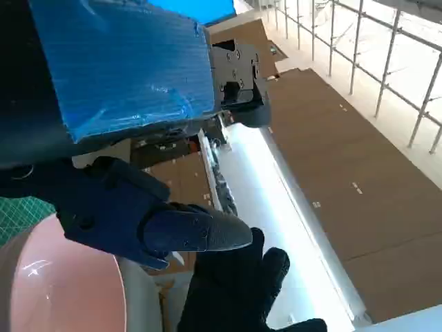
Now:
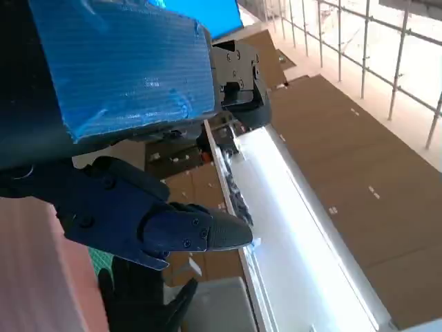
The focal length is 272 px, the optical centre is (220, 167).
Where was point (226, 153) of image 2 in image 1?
[214, 143]
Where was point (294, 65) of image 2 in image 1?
[286, 57]
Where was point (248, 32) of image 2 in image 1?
[240, 20]
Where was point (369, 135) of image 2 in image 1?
[356, 132]
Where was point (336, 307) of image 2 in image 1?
[315, 298]
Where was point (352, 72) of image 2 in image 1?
[342, 68]
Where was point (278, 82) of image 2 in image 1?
[269, 74]
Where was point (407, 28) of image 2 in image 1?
[399, 26]
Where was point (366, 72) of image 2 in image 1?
[356, 68]
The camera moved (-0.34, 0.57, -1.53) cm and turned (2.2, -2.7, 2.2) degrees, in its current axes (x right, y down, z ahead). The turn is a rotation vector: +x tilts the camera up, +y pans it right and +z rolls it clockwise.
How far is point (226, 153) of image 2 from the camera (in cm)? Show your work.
Match in image 1: (214, 143)
Lens distortion: small
Corrected for the turn = (214, 143) rotated by (-2.2, 2.7, -2.2) degrees = (226, 153)
Disparity in x = 226 - 226 = 0 px, too small to triangulate
Estimated depth ~ 323.1 cm
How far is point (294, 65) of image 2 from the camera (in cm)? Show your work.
Match in image 1: (286, 57)
Lens distortion: small
Corrected for the turn = (286, 57) rotated by (-2.2, 2.7, -2.2) degrees = (295, 65)
Disparity in x = 295 - 294 = 1 px, too small to triangulate
Estimated depth ~ 393.8 cm
